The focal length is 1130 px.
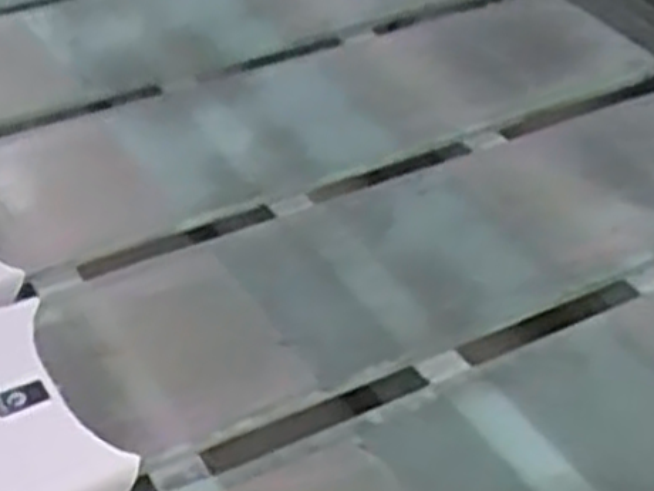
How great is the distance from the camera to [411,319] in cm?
88.9

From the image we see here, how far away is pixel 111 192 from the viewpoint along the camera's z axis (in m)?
1.01

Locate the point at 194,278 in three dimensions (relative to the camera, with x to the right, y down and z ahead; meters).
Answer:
(-0.106, 0.026, 0.902)

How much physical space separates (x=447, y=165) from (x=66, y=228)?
1.121 ft

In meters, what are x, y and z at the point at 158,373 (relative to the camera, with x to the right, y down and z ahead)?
(-0.123, 0.093, 0.816)

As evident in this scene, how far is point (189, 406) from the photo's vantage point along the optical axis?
2.619ft

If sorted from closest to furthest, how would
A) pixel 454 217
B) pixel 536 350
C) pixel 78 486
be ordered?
pixel 78 486, pixel 536 350, pixel 454 217

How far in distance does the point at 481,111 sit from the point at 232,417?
0.49 metres

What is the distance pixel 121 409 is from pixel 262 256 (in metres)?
0.21

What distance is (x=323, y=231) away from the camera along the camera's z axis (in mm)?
954

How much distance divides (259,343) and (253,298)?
0.138ft

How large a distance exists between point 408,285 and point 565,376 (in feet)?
0.48

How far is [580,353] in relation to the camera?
87.3 cm

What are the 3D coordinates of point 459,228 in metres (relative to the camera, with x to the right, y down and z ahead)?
(0.111, -0.014, 0.962)

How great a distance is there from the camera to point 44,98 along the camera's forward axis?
113.6cm

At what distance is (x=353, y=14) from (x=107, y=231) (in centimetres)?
52.4

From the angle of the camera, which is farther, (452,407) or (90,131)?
(90,131)

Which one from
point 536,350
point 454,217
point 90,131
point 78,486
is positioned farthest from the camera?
point 90,131

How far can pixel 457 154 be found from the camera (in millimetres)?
1052

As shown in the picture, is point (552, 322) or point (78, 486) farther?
point (552, 322)

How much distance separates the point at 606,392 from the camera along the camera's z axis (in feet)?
2.75

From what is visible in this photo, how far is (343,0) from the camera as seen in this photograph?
1.36 m

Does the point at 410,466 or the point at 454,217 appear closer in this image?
the point at 410,466
